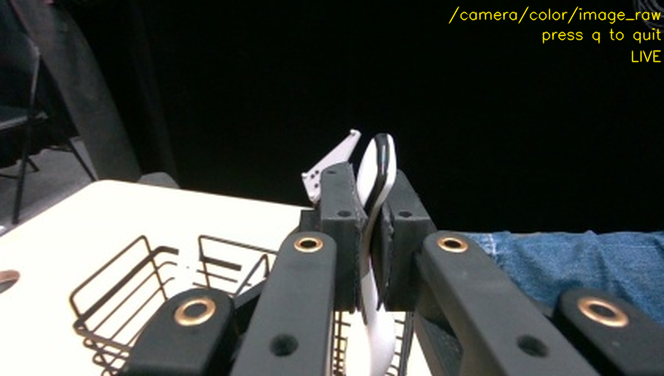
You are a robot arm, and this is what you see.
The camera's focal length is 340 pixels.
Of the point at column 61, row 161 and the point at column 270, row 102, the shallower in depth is the point at column 270, row 102.
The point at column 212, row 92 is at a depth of 116 centimeters.
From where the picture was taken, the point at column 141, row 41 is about 116 centimeters away.
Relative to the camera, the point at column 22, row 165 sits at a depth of 157 centimeters.
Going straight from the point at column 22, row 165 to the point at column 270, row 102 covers 133 centimeters.
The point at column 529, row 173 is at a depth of 92 centimeters.
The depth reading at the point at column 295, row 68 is 101 centimeters.
